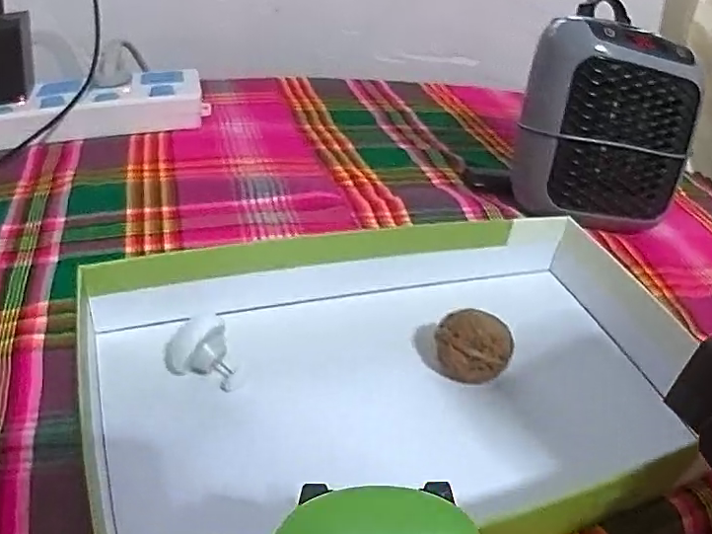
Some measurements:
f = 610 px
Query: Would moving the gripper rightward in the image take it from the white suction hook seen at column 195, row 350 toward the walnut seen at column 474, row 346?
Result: Yes.
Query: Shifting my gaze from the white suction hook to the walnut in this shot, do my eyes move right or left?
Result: Right.
